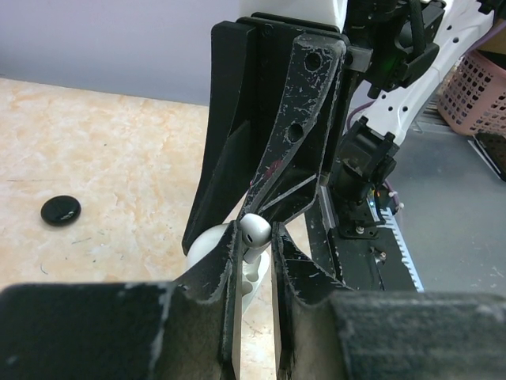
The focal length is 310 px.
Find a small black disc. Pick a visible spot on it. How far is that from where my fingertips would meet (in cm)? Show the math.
Where the fingertips would meet: at (259, 230), depth ≈ 14.9 cm
Small black disc: at (60, 210), depth ≈ 42.7 cm
Ahead = object depth - fingertip depth = 42.7 - 14.9 = 27.8 cm
Right of the fingertips ≈ -27.5 cm
Down from the fingertips ≈ 0.8 cm
Straight-line distance = √(ahead² + right² + down²) = √(27.8² + (-27.5)² + 0.8²) = 39.1 cm
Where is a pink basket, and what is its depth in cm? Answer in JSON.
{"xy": [471, 104], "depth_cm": 74.5}
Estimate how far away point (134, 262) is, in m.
0.414
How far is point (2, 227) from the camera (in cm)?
41.3
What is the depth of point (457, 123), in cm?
78.7
